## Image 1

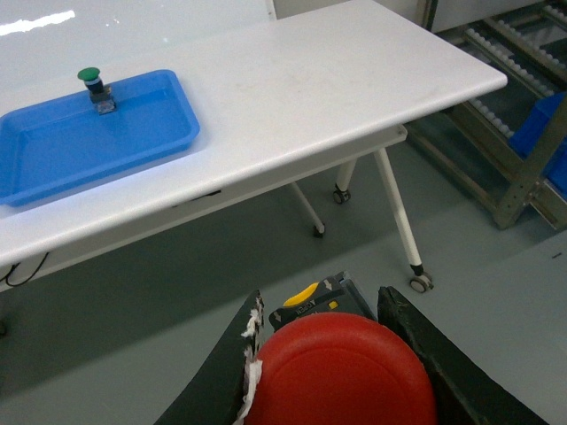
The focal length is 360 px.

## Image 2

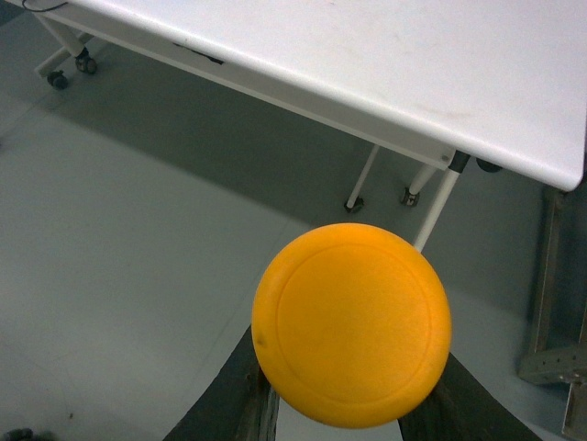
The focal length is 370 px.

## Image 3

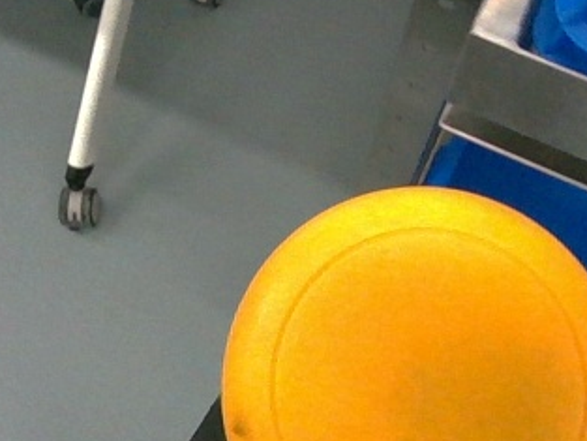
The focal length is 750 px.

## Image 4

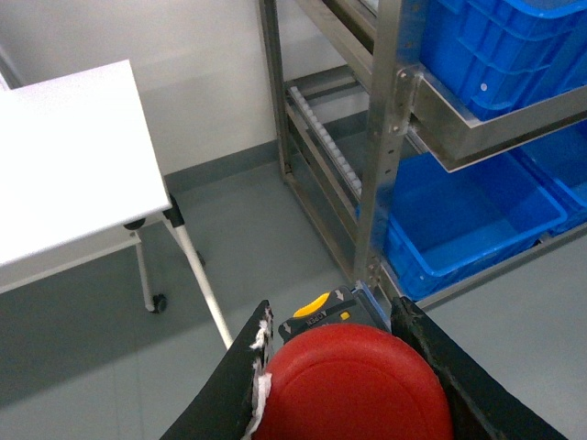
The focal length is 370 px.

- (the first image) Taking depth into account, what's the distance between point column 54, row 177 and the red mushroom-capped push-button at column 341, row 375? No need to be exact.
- 676 millimeters
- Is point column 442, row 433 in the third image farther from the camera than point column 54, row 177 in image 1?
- no
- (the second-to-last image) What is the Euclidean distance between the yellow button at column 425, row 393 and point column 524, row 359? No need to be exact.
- 9 millimeters
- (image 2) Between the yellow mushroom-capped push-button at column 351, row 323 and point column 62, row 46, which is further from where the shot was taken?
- point column 62, row 46
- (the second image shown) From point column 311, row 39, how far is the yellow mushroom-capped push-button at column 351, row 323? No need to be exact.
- 494 millimeters
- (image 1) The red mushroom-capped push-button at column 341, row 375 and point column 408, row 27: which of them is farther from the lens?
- point column 408, row 27
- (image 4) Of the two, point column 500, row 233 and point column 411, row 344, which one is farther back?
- point column 500, row 233
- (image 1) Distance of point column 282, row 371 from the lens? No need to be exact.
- 71 millimeters
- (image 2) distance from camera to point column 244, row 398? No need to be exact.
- 64 millimeters
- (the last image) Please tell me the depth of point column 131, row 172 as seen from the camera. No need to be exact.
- 588 millimeters
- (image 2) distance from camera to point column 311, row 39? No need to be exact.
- 483 millimeters
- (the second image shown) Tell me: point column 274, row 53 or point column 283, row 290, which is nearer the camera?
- point column 283, row 290
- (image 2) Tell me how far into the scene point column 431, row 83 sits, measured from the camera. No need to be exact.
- 462 millimeters
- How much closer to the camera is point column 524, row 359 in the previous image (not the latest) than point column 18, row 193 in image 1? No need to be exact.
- 458 millimeters
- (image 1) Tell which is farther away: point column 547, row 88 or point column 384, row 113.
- point column 547, row 88
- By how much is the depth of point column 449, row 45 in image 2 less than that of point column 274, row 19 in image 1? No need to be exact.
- 426 millimeters
